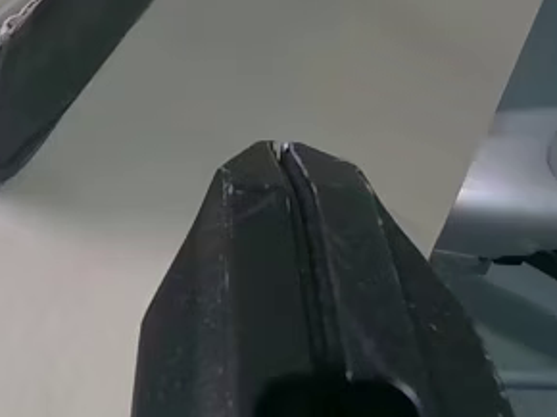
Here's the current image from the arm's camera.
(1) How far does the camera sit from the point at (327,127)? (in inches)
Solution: 9.2 in
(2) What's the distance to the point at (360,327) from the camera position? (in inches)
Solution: 2.5 in
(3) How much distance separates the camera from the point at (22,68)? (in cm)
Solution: 13.3 cm
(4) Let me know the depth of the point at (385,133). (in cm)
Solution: 24.1 cm
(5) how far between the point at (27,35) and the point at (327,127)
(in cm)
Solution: 12.3 cm
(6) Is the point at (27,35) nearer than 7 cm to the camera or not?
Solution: nope
